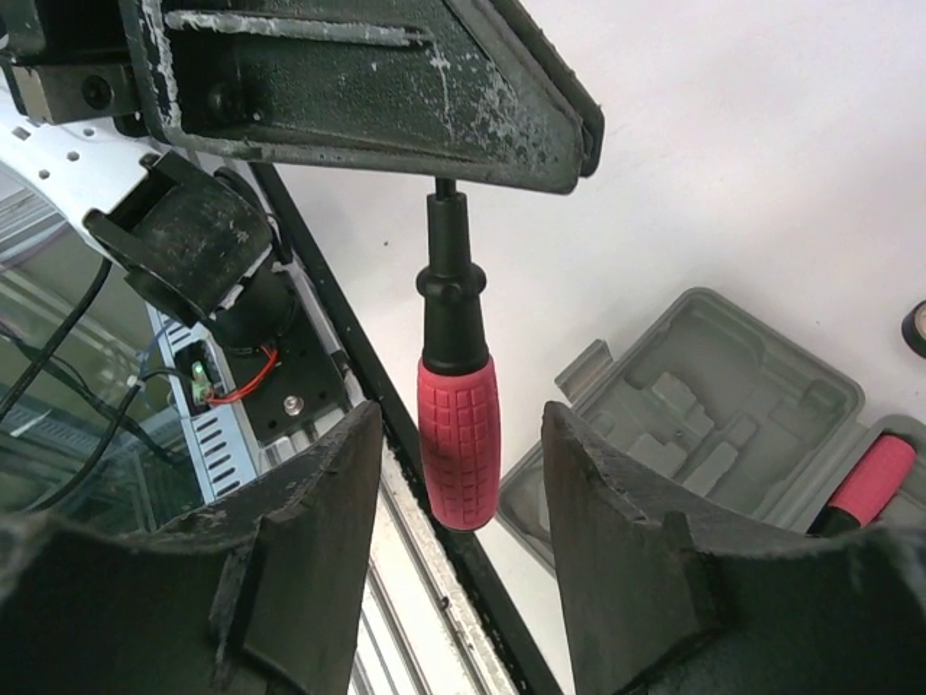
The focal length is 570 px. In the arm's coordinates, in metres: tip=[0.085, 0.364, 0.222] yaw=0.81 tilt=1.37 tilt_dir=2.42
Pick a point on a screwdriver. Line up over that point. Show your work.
Screwdriver: pixel (457, 390)
Spot straight below the gripper: (460, 410)
Error right in the image ≈ 0.003 m
Error up in the image ≈ -0.003 m
Image right, in the arm's axes = (cos(yaw), sin(yaw)) = (cos(0.81), sin(0.81)) = (0.689, 0.724)
Image up, in the arm's axes = (-sin(yaw), cos(yaw)) = (-0.724, 0.689)
Move = error right × image right + error up × image up = 0.003 × (0.689, 0.724) + (-0.003) × (-0.724, 0.689) = (0.004, 0.000) m
Target = tip + move = (0.085, 0.364) + (0.004, 0.000) = (0.089, 0.364) m
Distance to move = √(0.004² + 0.000²) = 0.004 m
Lined up before the move (within 0.02 m)? 0.004 < 0.02, so yes
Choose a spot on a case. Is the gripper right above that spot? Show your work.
Case: pixel (715, 401)
Spot straight below the gripper: (460, 410)
Error right in the image ≈ 0.120 m
Error up in the image ≈ 0.076 m
Image right, in the arm's axes = (cos(yaw), sin(yaw)) = (cos(0.81), sin(0.81)) = (0.689, 0.724)
Image up, in the arm's axes = (-sin(yaw), cos(yaw)) = (-0.724, 0.689)
Move = error right × image right + error up × image up = 0.120 × (0.689, 0.724) + 0.076 × (-0.724, 0.689) = (0.028, 0.139) m
Target = tip + move = (0.085, 0.364) + (0.028, 0.139) = (0.113, 0.503) m
Distance to move = √(0.028² + 0.139²) = 0.142 m
Lined up (within 0.02 m)? 0.142 ≥ 0.02, so no
